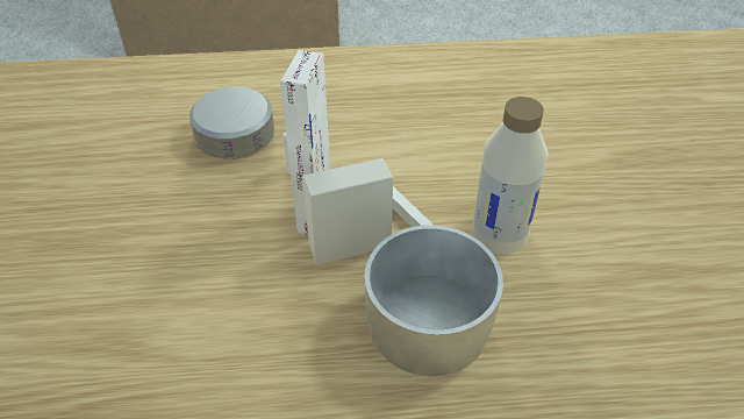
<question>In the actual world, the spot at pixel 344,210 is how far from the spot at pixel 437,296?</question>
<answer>About 10.8 cm</answer>
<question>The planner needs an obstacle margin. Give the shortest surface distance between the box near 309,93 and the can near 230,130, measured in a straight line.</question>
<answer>About 9.0 cm</answer>
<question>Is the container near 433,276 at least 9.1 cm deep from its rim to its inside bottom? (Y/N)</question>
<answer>N</answer>
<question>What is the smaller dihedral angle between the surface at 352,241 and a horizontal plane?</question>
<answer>About 90 deg</answer>
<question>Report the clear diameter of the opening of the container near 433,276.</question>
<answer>About 9.8 cm</answer>
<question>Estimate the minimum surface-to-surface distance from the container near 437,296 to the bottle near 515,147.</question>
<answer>About 4.6 cm</answer>
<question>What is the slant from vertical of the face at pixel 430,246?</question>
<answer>About 1 deg</answer>
